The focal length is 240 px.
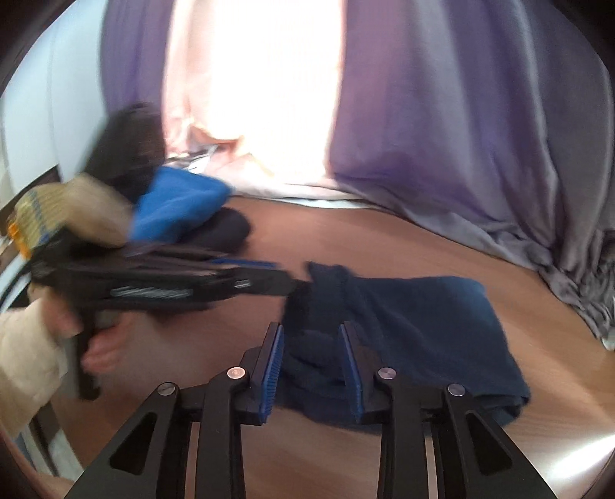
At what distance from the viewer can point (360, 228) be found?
0.410 meters

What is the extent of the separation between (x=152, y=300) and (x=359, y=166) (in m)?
0.419

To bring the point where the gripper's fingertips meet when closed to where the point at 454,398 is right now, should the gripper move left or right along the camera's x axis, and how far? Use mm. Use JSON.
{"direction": "right", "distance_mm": 48}

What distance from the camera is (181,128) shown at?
0.517 meters

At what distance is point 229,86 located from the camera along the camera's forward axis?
36.3 centimetres

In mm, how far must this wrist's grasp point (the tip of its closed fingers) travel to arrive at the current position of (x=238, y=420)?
74

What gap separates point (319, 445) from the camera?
0.154m

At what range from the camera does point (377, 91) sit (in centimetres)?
30.7

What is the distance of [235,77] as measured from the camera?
353mm

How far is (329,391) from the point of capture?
0.181 m

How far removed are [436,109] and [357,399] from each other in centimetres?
37.9

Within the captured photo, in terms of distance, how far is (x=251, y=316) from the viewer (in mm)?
261

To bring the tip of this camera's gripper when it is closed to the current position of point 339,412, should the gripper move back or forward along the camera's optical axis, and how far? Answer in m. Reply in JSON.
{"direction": "forward", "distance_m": 0.037}

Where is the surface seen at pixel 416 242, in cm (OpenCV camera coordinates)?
(18.6, -3.2, 38.5)

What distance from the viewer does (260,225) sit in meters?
0.413

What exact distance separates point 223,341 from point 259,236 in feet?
0.659

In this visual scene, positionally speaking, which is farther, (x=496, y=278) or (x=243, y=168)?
(x=243, y=168)

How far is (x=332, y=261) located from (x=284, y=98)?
32.2 centimetres

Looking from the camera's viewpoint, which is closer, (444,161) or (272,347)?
(272,347)

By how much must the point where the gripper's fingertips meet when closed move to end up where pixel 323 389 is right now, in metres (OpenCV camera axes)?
(0.010, 0.075, 0.053)

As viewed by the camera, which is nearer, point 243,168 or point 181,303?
point 181,303

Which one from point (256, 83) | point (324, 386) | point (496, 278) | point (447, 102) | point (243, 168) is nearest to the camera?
point (324, 386)

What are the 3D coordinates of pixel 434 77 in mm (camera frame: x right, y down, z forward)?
(181, -268, 231)

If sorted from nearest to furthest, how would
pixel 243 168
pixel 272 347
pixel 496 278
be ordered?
pixel 272 347, pixel 496 278, pixel 243 168

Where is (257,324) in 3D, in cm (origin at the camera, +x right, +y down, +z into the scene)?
(-5.8, 7.1, 25.2)

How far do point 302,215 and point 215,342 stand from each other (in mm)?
289

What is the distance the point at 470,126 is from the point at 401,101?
0.129 m
